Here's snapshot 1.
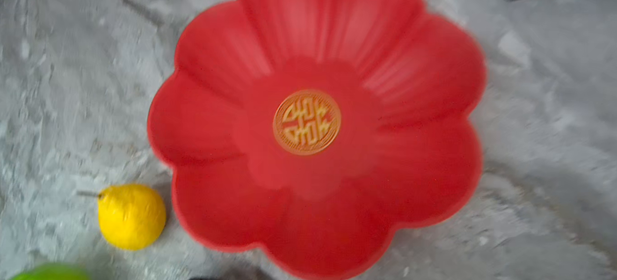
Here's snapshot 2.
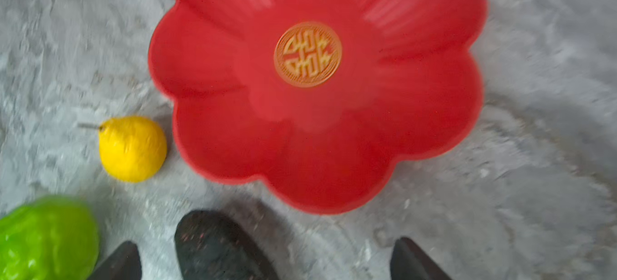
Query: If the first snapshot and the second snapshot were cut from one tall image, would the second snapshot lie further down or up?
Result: down
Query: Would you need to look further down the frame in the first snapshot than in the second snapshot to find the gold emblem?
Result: yes
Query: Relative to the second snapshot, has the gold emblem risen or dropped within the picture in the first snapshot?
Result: dropped
